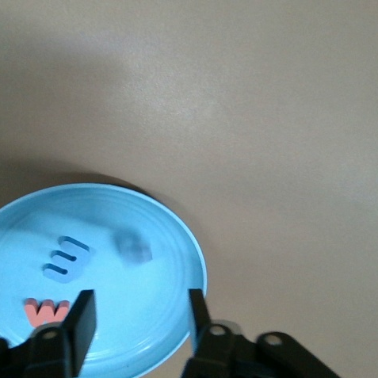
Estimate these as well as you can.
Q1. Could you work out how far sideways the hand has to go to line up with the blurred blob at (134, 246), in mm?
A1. left 11 mm

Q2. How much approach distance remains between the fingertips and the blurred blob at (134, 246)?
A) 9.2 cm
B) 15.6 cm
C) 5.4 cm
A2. A

